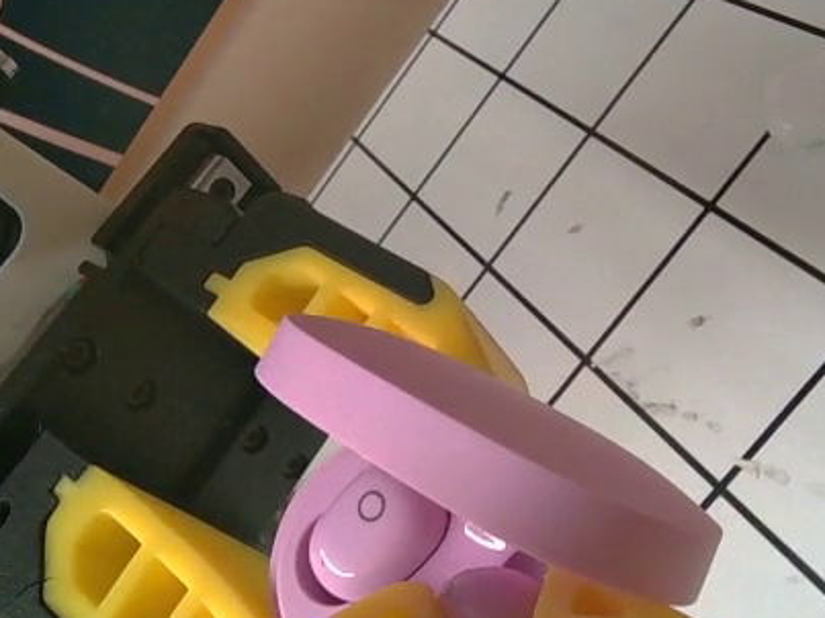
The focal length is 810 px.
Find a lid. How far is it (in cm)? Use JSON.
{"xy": [465, 438], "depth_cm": 7.6}
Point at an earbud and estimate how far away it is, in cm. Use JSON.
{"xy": [379, 528], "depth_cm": 10.9}
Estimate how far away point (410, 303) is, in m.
0.131
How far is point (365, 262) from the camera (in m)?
0.135
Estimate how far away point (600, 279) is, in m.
0.434
